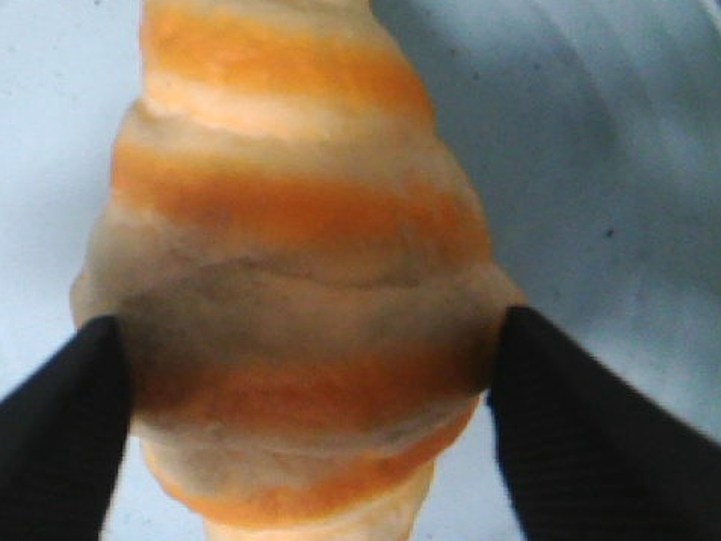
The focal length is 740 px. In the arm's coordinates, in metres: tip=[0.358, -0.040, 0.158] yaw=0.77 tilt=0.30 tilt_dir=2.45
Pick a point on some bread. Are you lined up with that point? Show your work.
Bread: pixel (289, 257)
Going straight down, the gripper lands at: (321, 368)
Error right in the image ≈ -0.004 m
Error up in the image ≈ 0.019 m
Image right, in the arm's axes = (cos(yaw), sin(yaw)) = (cos(0.77), sin(0.77)) = (0.718, 0.696)
Image up, in the arm's axes = (-sin(yaw), cos(yaw)) = (-0.696, 0.718)
Move = error right × image right + error up × image up = -0.004 × (0.718, 0.696) + 0.019 × (-0.696, 0.718) = (-0.016, 0.011) m
Goal = tip + move = (0.358, -0.040) + (-0.016, 0.011) = (0.342, -0.029) m
Length of the move = √((-0.016)² + 0.011²) = 0.019 m
Lined up (within 0.02 m)? 0.019 < 0.02, so yes
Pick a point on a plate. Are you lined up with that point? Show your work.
Plate: pixel (578, 55)
Going straight down, the gripper lands at: (321, 368)
Error right in the image ≈ 0.056 m
Error up in the image ≈ 0.052 m
Image right, in the arm's axes = (cos(yaw), sin(yaw)) = (cos(0.77), sin(0.77)) = (0.718, 0.696)
Image up, in the arm's axes = (-sin(yaw), cos(yaw)) = (-0.696, 0.718)
Move = error right × image right + error up × image up = 0.056 × (0.718, 0.696) + 0.052 × (-0.696, 0.718) = (0.004, 0.076) m
Goal = tip + move = (0.358, -0.040) + (0.004, 0.076) = (0.362, 0.036) m
Length of the move = √(0.004² + 0.076²) = 0.076 m
Lined up (within 0.02 m)? 0.076 ≥ 0.02, so no
